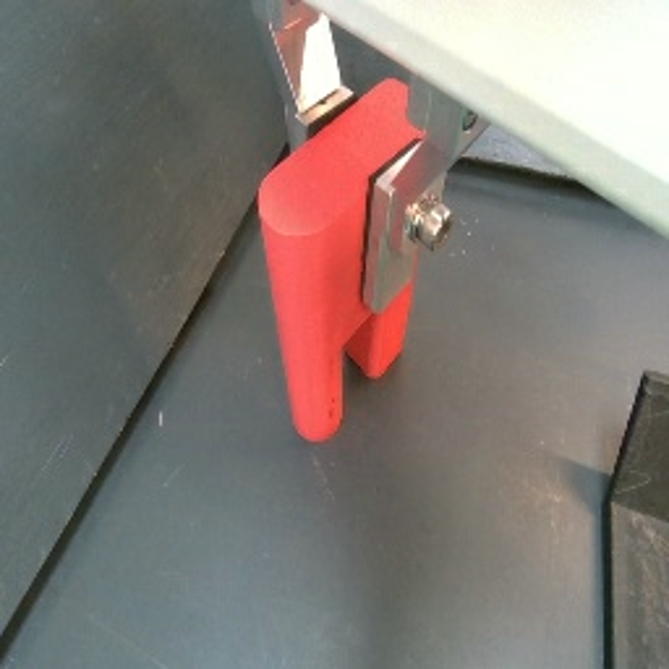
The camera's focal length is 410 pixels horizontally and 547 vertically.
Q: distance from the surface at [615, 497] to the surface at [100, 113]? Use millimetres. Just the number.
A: 267
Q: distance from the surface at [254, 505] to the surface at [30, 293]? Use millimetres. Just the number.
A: 119
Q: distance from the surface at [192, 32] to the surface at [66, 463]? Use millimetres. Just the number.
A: 195
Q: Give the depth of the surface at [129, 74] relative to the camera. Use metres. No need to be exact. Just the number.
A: 0.22
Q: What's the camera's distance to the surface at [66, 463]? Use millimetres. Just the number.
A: 174
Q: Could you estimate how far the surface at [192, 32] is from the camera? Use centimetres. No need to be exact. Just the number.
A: 25
